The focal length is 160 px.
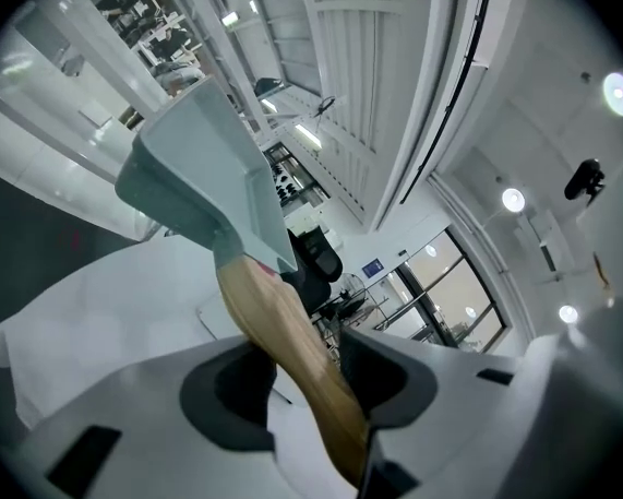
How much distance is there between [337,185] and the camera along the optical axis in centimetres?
426.3

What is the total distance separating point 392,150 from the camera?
5.301 ft

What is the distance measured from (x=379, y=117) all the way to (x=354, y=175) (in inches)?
63.31

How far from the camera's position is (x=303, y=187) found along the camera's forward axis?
15.667 feet

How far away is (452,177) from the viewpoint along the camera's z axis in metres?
3.637

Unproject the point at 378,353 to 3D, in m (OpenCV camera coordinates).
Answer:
(0.031, 0.048, 0.066)

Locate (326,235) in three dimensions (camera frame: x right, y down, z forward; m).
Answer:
(0.339, -0.315, 3.633)

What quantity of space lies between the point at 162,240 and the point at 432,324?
480.3 cm

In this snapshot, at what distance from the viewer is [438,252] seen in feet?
12.257

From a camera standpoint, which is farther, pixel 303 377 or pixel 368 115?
pixel 368 115

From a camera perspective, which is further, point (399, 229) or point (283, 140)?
point (283, 140)

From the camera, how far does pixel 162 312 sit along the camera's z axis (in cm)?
19.7

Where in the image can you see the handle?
[272, 309]

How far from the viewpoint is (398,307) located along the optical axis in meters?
3.575

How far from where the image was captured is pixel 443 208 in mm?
3719

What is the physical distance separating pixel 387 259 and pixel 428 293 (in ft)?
4.583

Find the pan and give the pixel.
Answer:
[201, 169]

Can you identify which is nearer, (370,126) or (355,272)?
(370,126)

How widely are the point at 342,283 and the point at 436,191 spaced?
3.506 m
